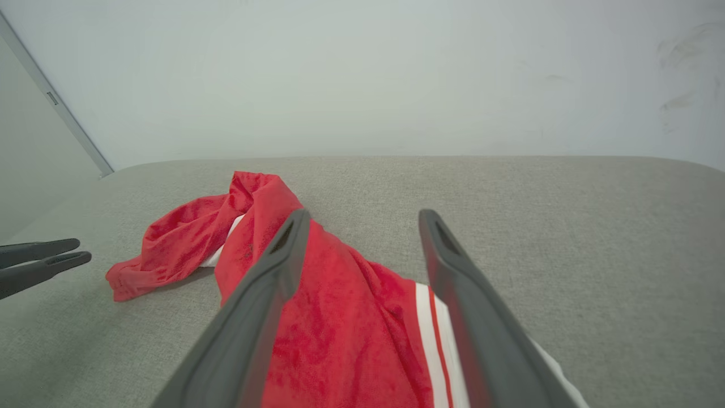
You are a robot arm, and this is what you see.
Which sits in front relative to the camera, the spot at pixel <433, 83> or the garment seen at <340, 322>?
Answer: the garment seen at <340, 322>
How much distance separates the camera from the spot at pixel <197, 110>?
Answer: About 0.68 m.
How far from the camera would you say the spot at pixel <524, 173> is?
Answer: Depth: 0.36 m.
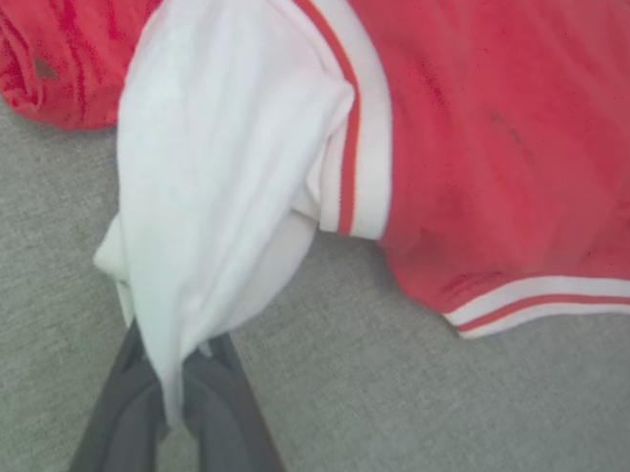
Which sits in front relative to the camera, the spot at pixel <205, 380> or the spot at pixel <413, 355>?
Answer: the spot at pixel <205, 380>
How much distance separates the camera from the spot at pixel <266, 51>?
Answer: About 0.11 m.
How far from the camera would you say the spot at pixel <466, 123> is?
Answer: Depth: 0.14 m.
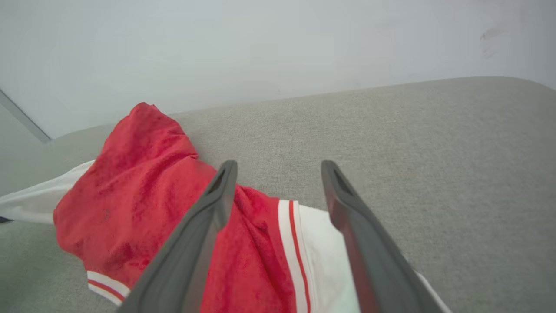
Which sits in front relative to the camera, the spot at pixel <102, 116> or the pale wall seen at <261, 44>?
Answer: the pale wall seen at <261, 44>
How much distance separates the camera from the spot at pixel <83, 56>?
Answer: About 0.57 m.
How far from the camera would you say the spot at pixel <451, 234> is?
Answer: Depth: 0.16 m.
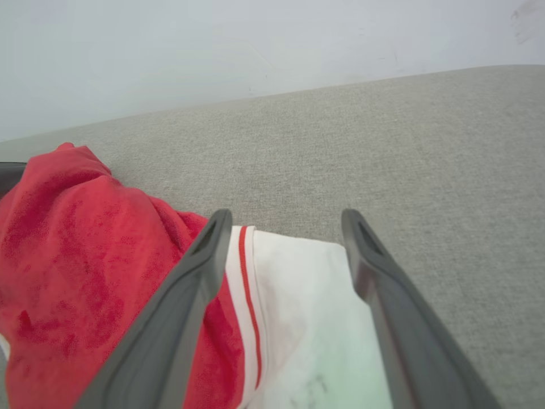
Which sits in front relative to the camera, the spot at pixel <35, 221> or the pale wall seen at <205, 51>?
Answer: the spot at pixel <35, 221>
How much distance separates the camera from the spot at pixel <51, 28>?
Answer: About 0.48 m.
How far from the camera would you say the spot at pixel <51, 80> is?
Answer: Depth: 0.55 m.
